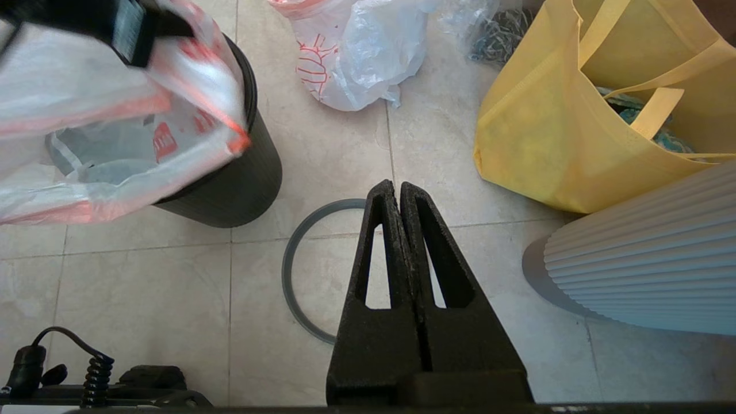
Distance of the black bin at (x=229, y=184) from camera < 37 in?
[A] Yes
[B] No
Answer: [A] Yes
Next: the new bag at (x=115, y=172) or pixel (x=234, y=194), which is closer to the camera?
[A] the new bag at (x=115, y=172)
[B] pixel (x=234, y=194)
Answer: [A] the new bag at (x=115, y=172)
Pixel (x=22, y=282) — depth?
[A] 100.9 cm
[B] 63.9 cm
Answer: [B] 63.9 cm
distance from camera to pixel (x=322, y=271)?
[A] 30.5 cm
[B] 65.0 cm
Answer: [B] 65.0 cm
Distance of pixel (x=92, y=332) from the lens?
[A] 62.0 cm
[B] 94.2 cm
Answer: [A] 62.0 cm
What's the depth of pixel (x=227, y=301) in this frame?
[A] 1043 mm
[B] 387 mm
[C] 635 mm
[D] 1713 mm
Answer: [C] 635 mm
